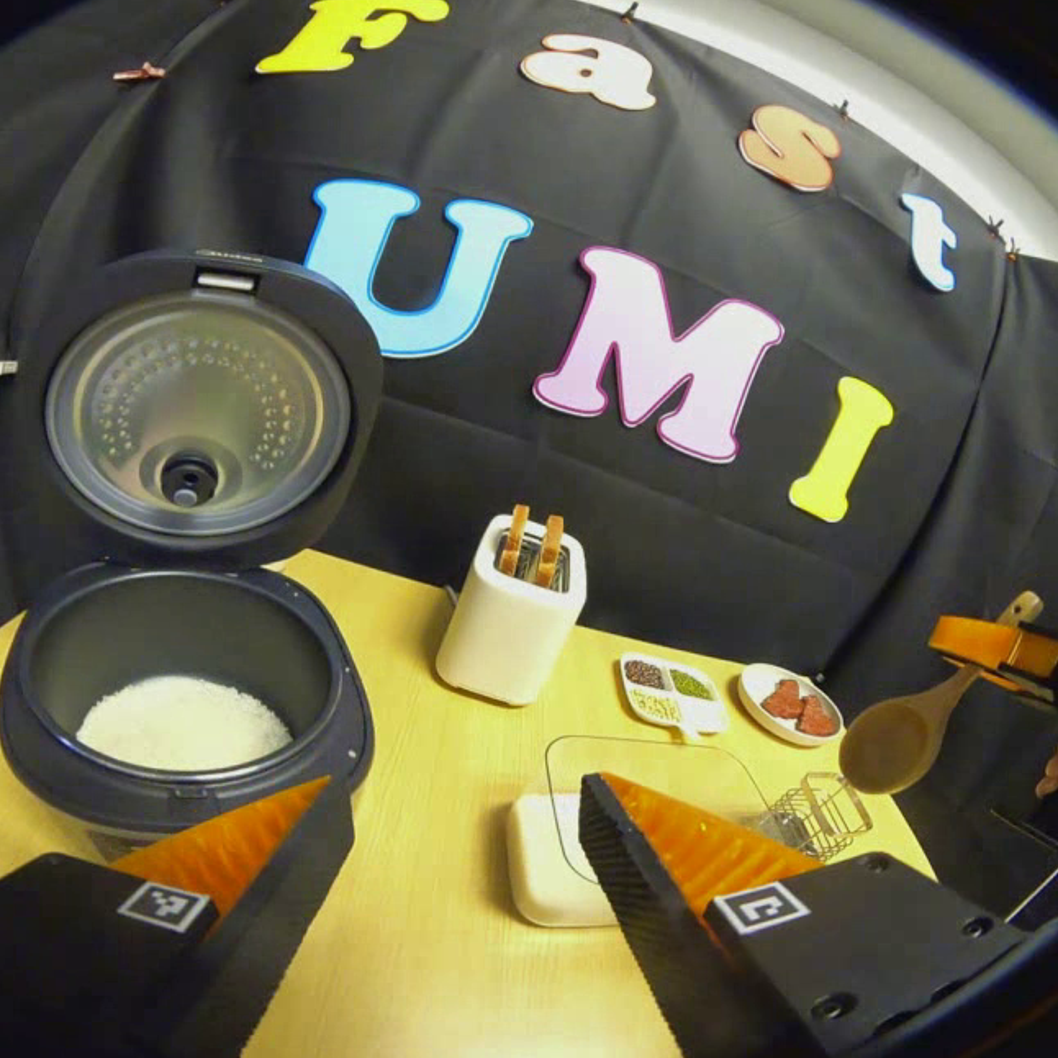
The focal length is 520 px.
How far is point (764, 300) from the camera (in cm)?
65.6
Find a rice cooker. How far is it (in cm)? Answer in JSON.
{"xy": [180, 695], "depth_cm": 36.6}
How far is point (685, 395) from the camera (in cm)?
73.9
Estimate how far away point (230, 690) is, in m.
0.390
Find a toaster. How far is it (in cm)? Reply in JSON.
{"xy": [511, 611], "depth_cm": 51.7}
